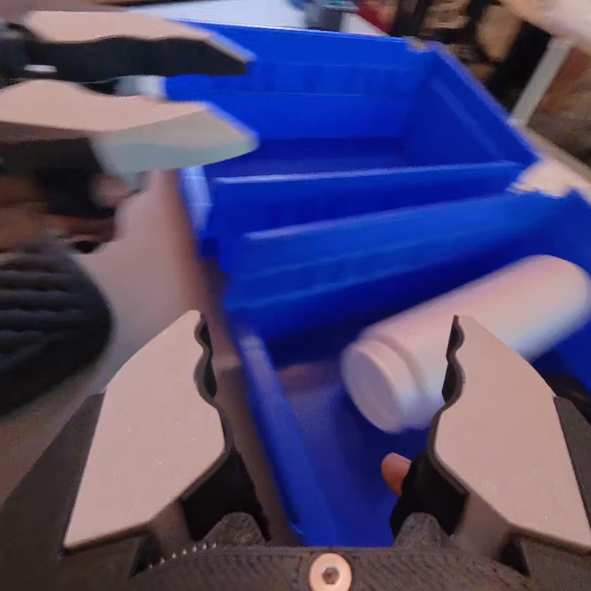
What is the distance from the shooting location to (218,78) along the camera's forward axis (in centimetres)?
37.3

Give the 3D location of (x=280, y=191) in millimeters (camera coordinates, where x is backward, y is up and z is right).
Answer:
(-242, 65, -7)

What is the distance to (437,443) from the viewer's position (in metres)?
0.07

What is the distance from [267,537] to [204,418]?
0.17 meters

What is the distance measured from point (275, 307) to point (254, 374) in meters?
0.06

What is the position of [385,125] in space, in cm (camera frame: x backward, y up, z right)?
(-46.4, 21.0, 11.8)

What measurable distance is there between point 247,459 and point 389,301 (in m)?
0.17

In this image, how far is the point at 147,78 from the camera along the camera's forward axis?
46.3cm

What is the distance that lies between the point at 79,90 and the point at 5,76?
45mm

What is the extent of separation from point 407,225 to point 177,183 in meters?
0.24

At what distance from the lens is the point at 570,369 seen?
11.52 inches

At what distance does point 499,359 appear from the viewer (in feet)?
0.30

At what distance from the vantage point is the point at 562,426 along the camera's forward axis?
0.07 m

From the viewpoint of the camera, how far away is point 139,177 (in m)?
0.17

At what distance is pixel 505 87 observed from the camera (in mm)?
1799

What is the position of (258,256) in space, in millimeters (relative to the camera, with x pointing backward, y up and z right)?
(-207, 20, -19)

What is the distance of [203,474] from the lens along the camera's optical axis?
0.07 metres
